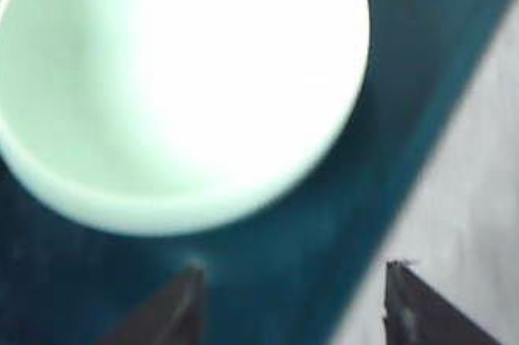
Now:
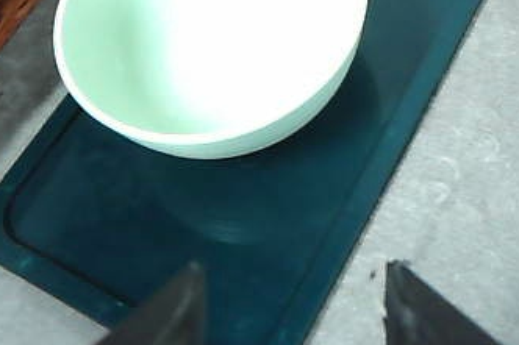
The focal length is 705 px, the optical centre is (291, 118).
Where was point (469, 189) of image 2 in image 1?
[481, 261]
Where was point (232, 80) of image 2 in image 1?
[205, 112]
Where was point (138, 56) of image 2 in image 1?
[93, 82]
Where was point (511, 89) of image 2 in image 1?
out of view
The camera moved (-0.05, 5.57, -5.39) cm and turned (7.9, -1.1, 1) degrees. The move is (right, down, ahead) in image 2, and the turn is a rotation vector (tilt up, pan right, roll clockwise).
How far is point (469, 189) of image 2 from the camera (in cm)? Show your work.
Same point in image 1: (481, 261)
Lens distortion: small
Without the rotation = (481, 261) rotated by (-7.9, 1.1, -1) degrees = (507, 363)
Shift in y = 363 - 189 = 174 px
Pixels from centre = 363 - 118 = 245 px
Depth = (focal length * move down - pixels from centre * move ahead) / shift = (705 * 5.57 - 245 * (-5.39)) / 174 = (3926.85 - (-1320.55)) / 174 = 5247.4 / 174 = 30.2 cm
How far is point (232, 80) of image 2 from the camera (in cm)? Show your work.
Same point in image 1: (205, 112)
Lens distortion: small
Without the rotation = (205, 112) rotated by (-7.9, 1.1, -1) degrees = (219, 211)
Shift in y = 211 - 80 = 131 px
Pixels from centre = 211 - 118 = 93 px
Depth = (focal length * move down - pixels from centre * move ahead) / shift = (705 * 5.57 - 93 * (-5.39)) / 131 = (3926.85 - (-501.27)) / 131 = 4428.12 / 131 = 33.8 cm
